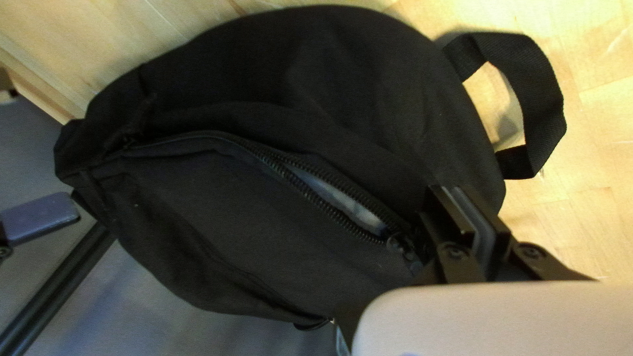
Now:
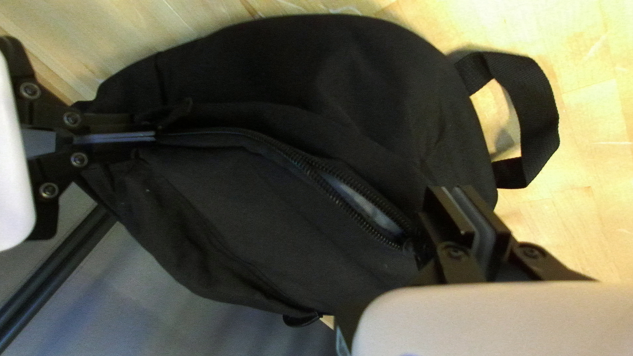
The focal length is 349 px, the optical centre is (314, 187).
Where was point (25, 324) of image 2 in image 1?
[35, 338]
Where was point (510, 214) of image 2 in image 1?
[524, 216]
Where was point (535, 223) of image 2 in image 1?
[551, 225]
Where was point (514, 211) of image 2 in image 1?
[528, 213]
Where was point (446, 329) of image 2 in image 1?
on the gripper
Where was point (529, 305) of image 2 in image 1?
on the gripper
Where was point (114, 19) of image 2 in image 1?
[107, 31]
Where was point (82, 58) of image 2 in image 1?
[77, 71]
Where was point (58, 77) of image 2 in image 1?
[55, 91]
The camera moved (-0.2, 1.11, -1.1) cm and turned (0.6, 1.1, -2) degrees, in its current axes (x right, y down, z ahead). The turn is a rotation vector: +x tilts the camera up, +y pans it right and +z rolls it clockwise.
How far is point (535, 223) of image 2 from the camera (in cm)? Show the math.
In image 1: (551, 225)
Lens distortion: small
With the camera's turn undone = (551, 225) rotated by (-0.6, -1.1, 2) degrees = (540, 236)
Disparity in y = 236 - 223 = 13 px
Pixels from centre = 236 - 187 = 49 px
Depth = (focal length × move down - pixels from centre × move ahead) / disparity = (349 × 1.11 - 49 × (-1.1)) / 13 = (387.39 - (-53.9)) / 13 = 441.29 / 13 = 33.9 cm
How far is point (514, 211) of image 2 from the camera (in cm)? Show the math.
In image 1: (528, 213)
Lens distortion: small
With the camera's turn undone = (528, 213) rotated by (-0.6, -1.1, 2) degrees = (518, 224)
Disparity in y = 224 - 211 = 13 px
Pixels from centre = 224 - 187 = 37 px
Depth = (focal length × move down - pixels from centre × move ahead) / disparity = (349 × 1.11 - 37 × (-1.1)) / 13 = (387.39 - (-40.7)) / 13 = 428.09 / 13 = 32.9 cm
